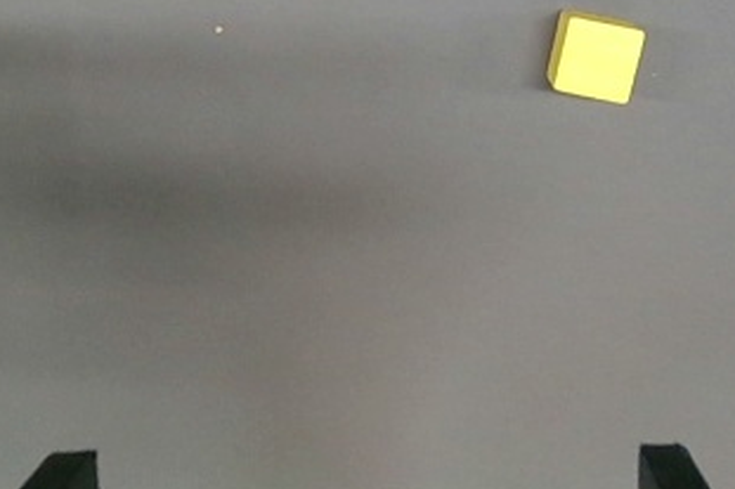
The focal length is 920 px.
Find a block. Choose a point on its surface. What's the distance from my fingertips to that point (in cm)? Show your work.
Where the fingertips would meet: pixel (370, 464), depth ≈ 16.4 cm
Block: pixel (596, 50), depth ≈ 58.8 cm
Forward = object depth - fingertip depth = 58.8 - 16.4 = 42.4 cm
Right of the fingertips ≈ 11.7 cm
Down from the fingertips ≈ -11.1 cm
Distance = sqrt(forward^2 + right^2 + down^2) = sqrt(42.4^2 + 11.7^2 + (-11.1)^2) = 45.4 cm
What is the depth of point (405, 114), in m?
0.652
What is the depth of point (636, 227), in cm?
66.8
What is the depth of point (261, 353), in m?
0.699
